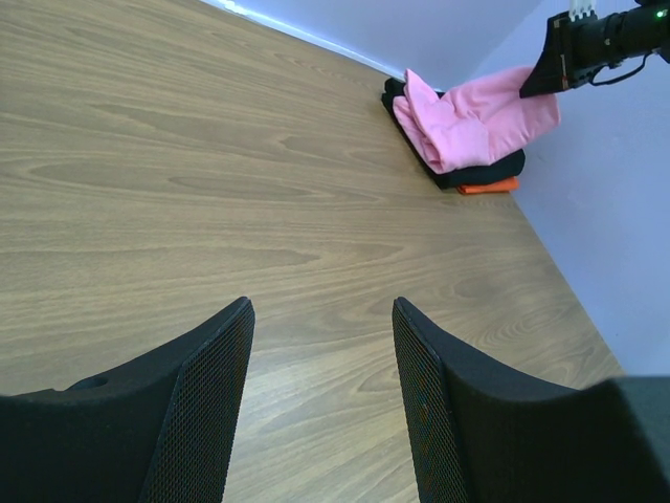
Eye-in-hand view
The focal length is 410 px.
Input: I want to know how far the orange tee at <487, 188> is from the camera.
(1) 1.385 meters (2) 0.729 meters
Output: 2
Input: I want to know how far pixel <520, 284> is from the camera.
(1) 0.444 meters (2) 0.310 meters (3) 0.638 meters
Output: 3
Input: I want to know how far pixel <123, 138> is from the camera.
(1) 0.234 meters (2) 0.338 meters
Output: 2
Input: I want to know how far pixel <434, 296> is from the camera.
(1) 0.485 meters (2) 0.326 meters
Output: 1
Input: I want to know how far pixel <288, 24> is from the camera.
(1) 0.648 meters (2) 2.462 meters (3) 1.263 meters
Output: 1
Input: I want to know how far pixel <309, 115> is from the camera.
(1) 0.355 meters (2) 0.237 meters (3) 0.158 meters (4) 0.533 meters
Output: 4
